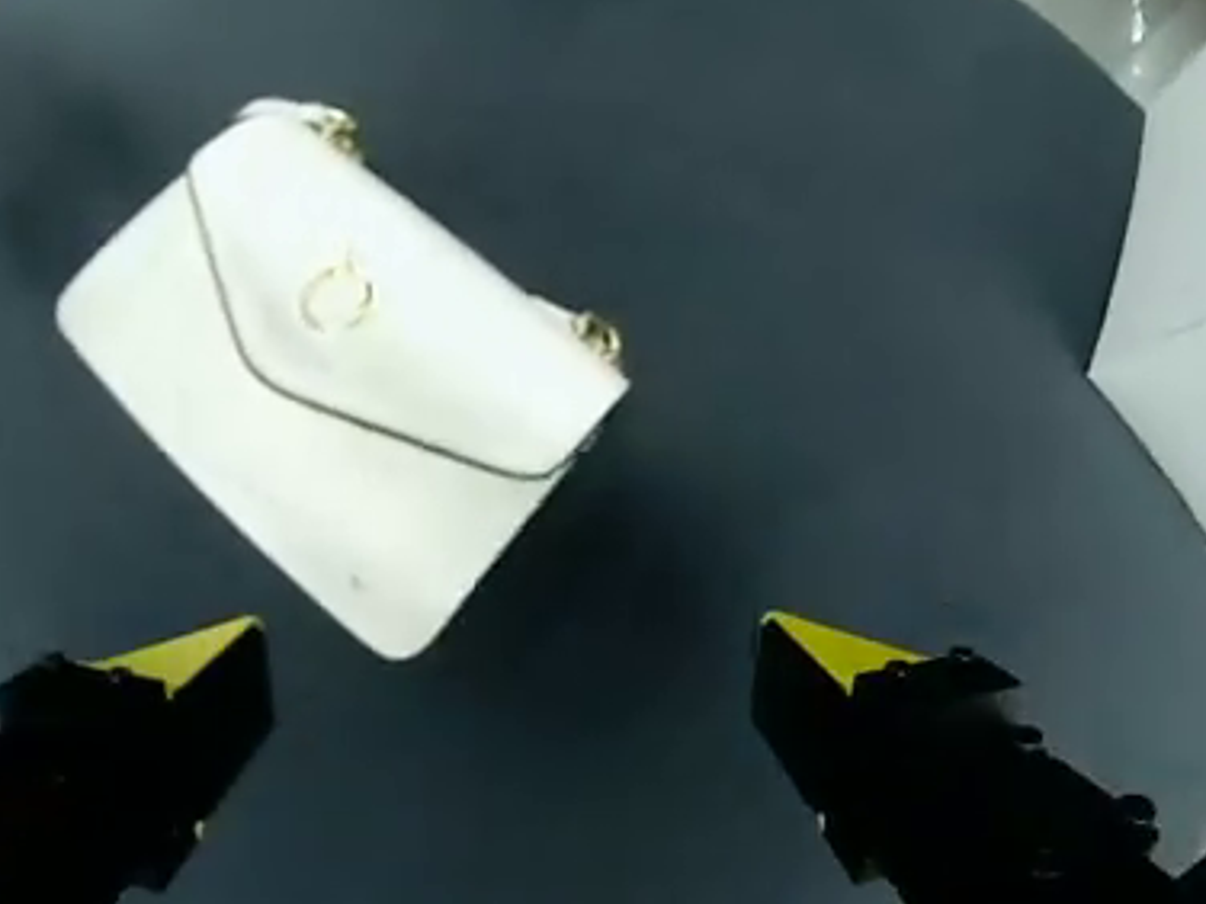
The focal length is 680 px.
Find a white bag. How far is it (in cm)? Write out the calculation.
Location: (344, 370)
Edges: (216, 507), (440, 227)
Size in the image = √((440 − 216)² + (507 − 227)²) = 359 px
True size ≈ 13.0 cm
Distance = focal length × true size / size in the image = 680 × 13.0 / 359 = 24.6 cm
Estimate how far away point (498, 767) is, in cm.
24.6
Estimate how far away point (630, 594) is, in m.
0.264
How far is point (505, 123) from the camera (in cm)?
32.3
